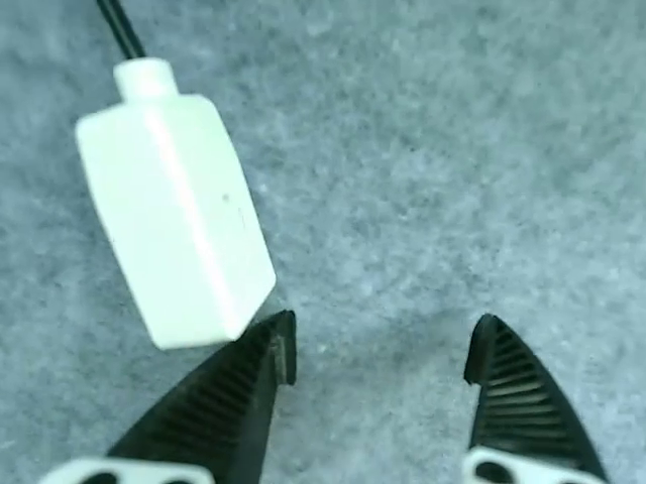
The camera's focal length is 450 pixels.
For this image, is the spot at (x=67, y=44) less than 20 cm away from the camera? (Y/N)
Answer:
Y.
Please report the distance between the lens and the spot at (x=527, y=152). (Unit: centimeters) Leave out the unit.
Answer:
11.4
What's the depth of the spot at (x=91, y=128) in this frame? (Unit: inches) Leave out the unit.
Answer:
3.3
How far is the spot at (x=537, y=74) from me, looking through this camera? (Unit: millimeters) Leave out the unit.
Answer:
108
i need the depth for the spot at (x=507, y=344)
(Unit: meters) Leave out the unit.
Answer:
0.106
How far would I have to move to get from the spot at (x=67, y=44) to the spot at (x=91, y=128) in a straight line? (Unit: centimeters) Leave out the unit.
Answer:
3.2
